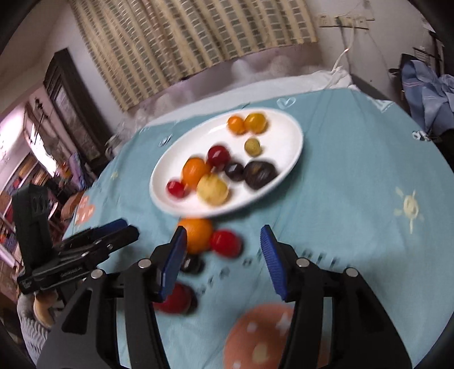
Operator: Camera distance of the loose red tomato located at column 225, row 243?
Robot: 16.2 cm
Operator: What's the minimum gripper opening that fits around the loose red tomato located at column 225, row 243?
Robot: 3.4 cm
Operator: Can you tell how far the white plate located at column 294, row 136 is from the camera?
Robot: 23.0 cm
